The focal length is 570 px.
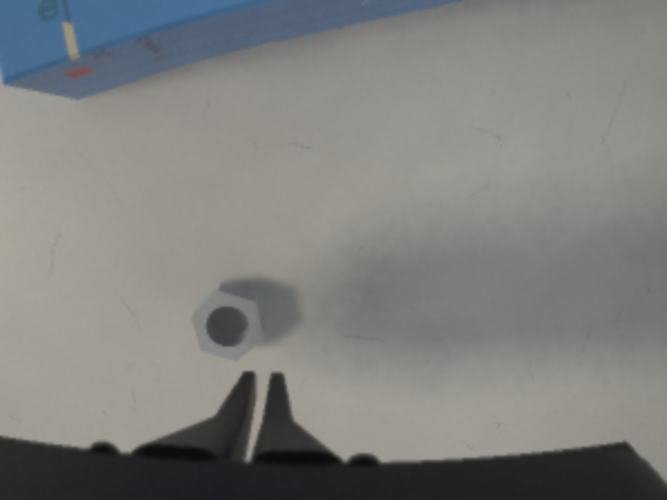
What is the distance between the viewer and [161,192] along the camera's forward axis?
0.136m

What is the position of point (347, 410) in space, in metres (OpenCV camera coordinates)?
(0.004, 0.044, 0.152)

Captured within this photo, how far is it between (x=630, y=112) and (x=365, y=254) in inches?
3.40

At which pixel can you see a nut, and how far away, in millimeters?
(218,338), 139 millimeters

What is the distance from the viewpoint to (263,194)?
0.138m

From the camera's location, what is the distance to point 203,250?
0.457 ft

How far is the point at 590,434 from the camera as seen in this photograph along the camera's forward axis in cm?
16.3

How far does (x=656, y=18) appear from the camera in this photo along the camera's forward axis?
0.461 feet

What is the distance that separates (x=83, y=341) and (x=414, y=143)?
101mm

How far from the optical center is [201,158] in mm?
135

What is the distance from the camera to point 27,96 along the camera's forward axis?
0.127 meters

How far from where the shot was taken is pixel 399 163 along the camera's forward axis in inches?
5.53

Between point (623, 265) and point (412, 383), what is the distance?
0.232 feet

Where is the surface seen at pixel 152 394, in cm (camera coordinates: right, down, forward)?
(-4.8, 3.9, 14.5)
